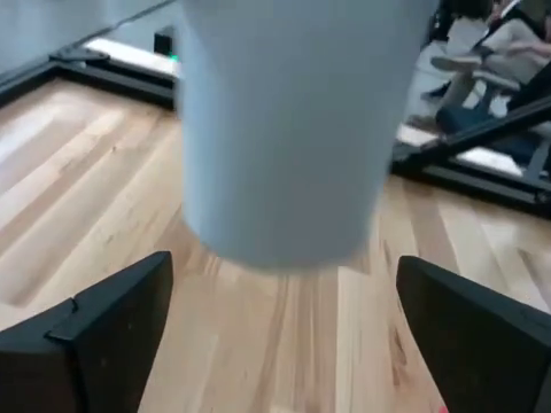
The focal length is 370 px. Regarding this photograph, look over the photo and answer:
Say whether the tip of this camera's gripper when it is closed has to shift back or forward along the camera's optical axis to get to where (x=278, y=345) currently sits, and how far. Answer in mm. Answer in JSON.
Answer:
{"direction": "forward", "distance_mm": 167}

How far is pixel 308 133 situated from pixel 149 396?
0.23 metres

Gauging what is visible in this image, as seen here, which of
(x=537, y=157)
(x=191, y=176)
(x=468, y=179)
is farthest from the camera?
(x=537, y=157)

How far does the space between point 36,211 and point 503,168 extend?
0.66m

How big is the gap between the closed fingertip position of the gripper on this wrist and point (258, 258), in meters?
0.04

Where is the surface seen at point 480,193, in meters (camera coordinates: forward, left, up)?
(0.528, -0.284, 0.018)

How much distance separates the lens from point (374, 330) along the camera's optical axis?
31.0 cm

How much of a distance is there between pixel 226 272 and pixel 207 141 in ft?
0.87

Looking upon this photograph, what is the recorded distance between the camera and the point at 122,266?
0.29 m

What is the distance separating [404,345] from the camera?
0.30m

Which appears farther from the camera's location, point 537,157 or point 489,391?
point 537,157

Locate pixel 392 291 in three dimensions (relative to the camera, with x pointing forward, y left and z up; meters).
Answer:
(0.349, -0.107, -0.079)

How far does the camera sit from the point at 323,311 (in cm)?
31.1

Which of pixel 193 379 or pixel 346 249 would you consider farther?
pixel 193 379

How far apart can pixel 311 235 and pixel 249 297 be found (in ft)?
0.82

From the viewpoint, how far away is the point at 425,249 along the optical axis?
16.23 inches

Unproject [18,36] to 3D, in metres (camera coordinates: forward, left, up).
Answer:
(2.606, 1.874, 1.245)

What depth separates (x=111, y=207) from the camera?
1.125 ft

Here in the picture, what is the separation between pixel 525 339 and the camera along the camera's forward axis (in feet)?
0.22

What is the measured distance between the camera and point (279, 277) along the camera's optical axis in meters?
0.33

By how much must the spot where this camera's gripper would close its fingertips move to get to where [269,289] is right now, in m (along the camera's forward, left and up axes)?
(0.205, 0.011, -0.050)

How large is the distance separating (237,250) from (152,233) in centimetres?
28.3

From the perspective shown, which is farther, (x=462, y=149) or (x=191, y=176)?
(x=462, y=149)

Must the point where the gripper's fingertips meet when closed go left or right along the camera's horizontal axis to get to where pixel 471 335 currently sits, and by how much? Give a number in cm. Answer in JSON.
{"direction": "right", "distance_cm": 3.6}

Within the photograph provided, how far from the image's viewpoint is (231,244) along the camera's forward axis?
2.67 inches

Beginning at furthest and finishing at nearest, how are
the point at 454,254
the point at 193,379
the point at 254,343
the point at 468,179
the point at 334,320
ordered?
the point at 468,179, the point at 454,254, the point at 334,320, the point at 254,343, the point at 193,379

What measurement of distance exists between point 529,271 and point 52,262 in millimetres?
484
